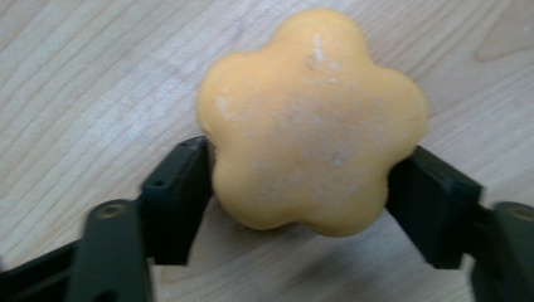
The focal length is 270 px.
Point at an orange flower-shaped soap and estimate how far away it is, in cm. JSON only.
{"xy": [312, 116], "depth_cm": 6.3}
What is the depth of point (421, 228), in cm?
7.0
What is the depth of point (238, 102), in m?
0.06
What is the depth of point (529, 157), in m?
0.10
